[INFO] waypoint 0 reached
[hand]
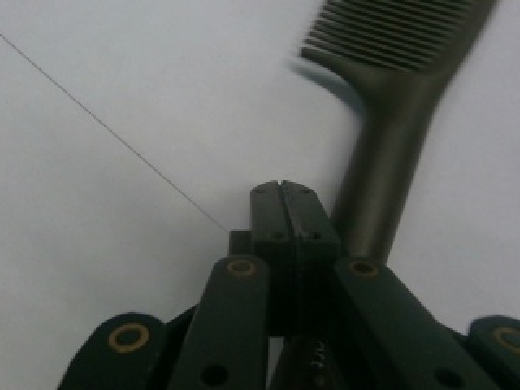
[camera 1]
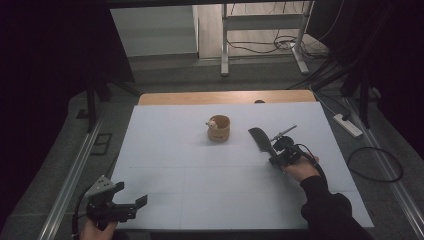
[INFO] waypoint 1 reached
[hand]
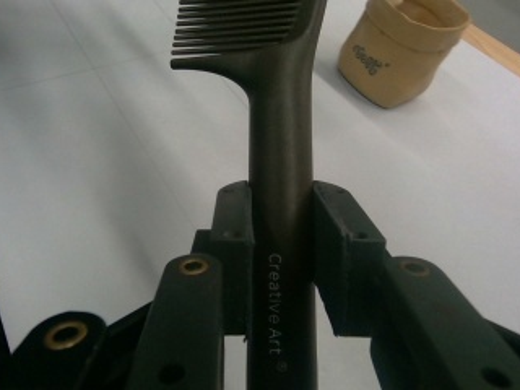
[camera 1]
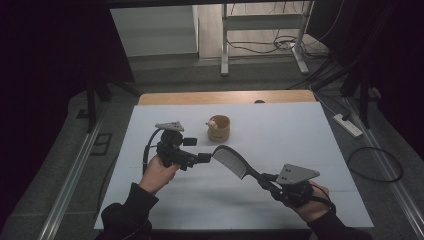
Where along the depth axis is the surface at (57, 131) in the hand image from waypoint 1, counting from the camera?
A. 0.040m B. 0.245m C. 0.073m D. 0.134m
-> B
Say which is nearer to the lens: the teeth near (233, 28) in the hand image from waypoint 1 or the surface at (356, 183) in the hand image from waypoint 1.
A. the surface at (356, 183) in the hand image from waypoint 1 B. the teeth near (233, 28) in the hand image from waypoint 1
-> B
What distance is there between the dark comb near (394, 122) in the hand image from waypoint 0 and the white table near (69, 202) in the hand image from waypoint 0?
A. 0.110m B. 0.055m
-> A
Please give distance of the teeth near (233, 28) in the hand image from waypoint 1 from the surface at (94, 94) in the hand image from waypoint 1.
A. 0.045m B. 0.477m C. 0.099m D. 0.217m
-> D
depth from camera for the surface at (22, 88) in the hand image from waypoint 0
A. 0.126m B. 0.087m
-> A
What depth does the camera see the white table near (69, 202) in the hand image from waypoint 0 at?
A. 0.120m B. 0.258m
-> A
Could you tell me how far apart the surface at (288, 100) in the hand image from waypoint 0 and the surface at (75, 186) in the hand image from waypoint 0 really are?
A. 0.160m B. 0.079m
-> B
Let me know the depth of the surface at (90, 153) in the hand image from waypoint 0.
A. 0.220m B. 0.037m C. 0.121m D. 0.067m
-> C
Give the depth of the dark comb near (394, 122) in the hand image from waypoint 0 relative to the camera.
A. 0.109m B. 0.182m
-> A
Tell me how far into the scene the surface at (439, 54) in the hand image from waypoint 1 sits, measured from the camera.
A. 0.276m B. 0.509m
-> A
